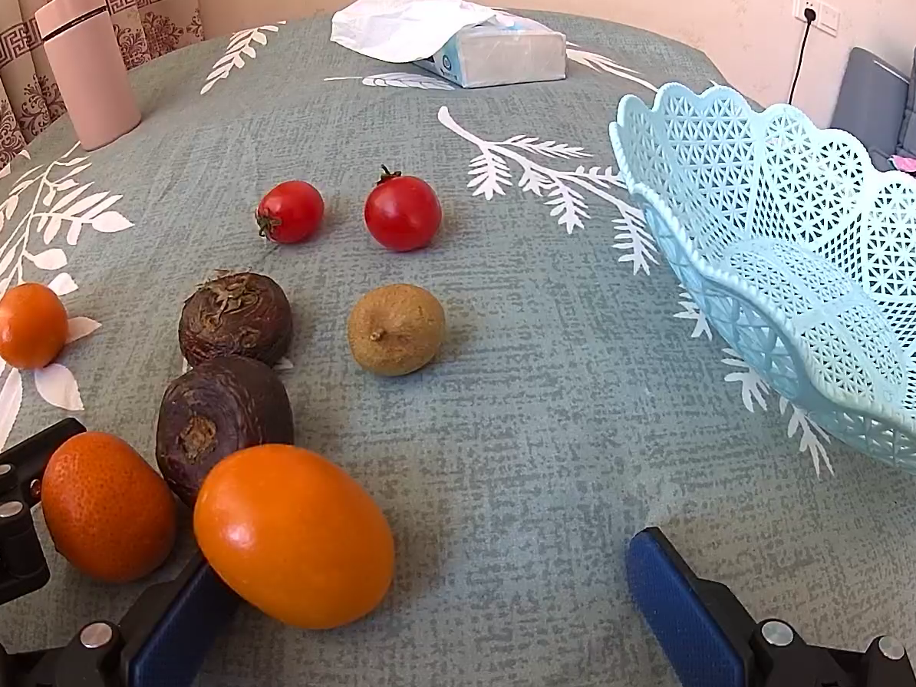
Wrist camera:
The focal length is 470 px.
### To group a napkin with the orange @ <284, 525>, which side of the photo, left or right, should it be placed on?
left

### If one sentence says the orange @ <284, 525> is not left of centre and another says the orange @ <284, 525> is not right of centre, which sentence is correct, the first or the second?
the second

